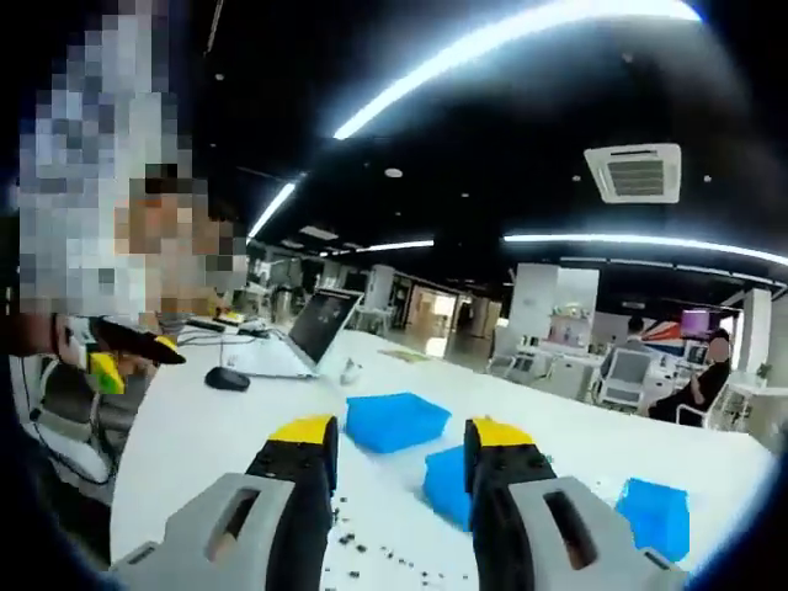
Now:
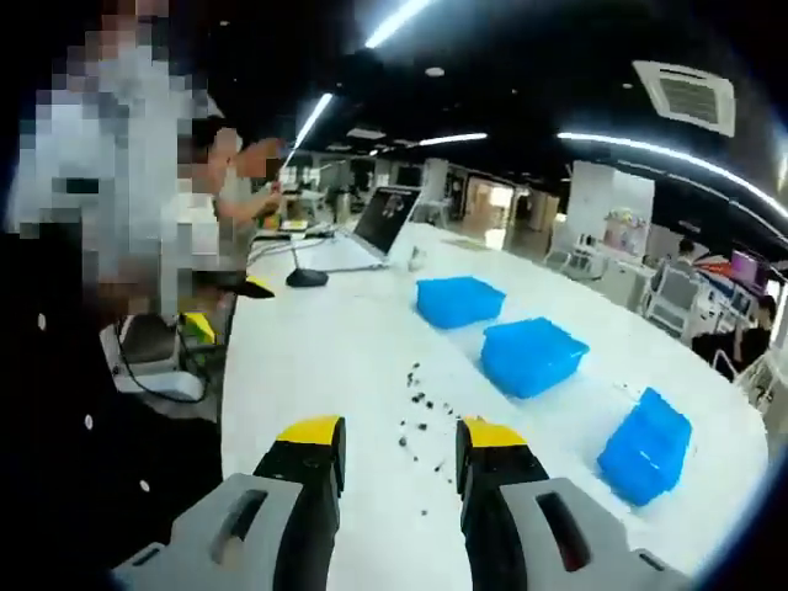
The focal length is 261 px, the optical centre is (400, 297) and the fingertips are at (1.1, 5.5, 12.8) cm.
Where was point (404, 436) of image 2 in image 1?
[331, 586]
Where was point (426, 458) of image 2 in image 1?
out of view
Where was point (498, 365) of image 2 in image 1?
[444, 495]
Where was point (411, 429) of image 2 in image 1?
[340, 577]
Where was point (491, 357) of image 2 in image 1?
[436, 488]
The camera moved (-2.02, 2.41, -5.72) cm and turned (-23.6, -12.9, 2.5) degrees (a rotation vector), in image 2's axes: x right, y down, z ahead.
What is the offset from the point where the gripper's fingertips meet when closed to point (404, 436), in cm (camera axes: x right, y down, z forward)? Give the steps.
In image 1: (331, 586)
Lens distortion: too large to triangulate
Depth: about 24.8 cm
Right of the camera: about 0.4 cm
Down from the camera: about 14.8 cm
Offset = (right, down, depth) - fingertips = (0.4, 14.8, 24.8) - (1.1, 5.5, 12.8) = (-0.7, 9.3, 12.0) cm
Would the fingertips close on that exact spot? no
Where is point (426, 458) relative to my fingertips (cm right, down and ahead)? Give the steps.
In image 1: out of view, so can't triangulate
Depth: about 22.3 cm
Right of the camera: about 2.6 cm
Down from the camera: about 16.1 cm
Offset = (right, down, depth) - fingertips = (2.6, 16.1, 22.3) - (1.1, 5.5, 12.8) = (1.5, 10.6, 9.5) cm
Would the fingertips close on that exact spot? no
